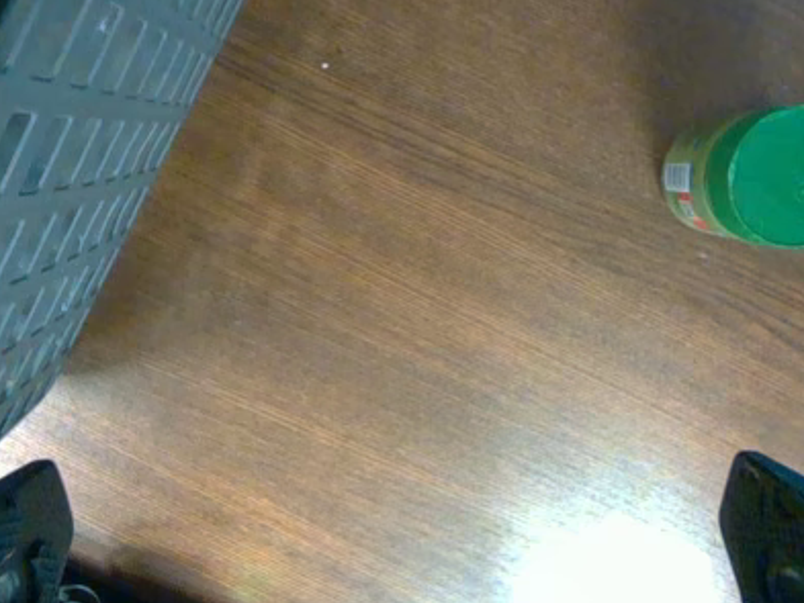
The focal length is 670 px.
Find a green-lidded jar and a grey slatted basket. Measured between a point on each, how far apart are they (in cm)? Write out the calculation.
Green-lidded jar: pixel (764, 176), depth ~ 30.4 cm
Grey slatted basket: pixel (5, 152), depth ~ 18.3 cm
Difference across the image ~ 27.7 cm
Depth difference = 30.4 - 18.3 = 12.1 cm
Total distance = sqrt(difference across the image**2 + depth difference**2) = sqrt(27.7**2 + 12.1**2) = 30.2 cm
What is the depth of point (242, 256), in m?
0.397
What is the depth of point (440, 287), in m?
0.397
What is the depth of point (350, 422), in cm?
40.8
